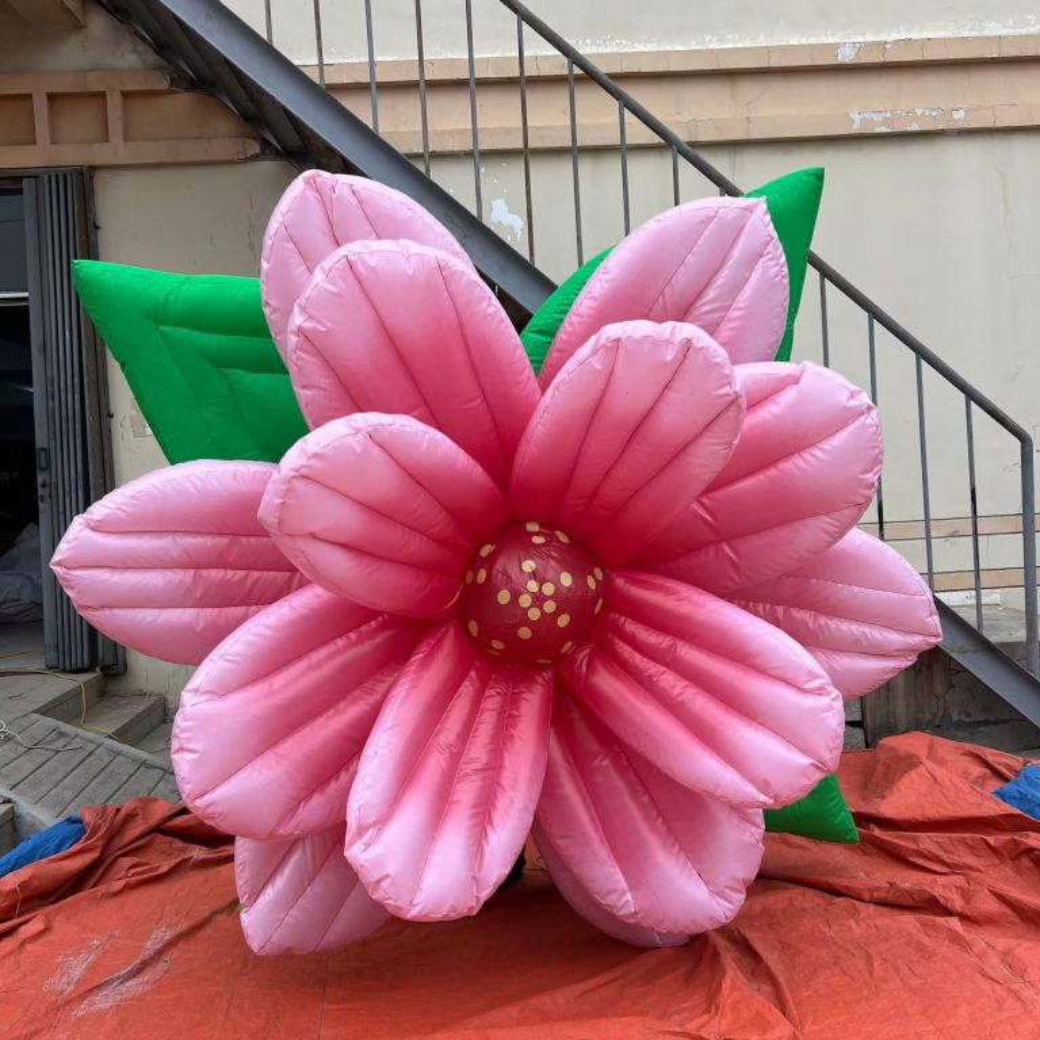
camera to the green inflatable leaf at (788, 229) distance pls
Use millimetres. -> 3916
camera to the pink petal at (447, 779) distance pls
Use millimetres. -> 3399
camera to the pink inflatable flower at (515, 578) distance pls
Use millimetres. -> 3492
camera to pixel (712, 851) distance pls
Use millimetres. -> 3612
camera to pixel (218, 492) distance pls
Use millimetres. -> 3566
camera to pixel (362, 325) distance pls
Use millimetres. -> 3300
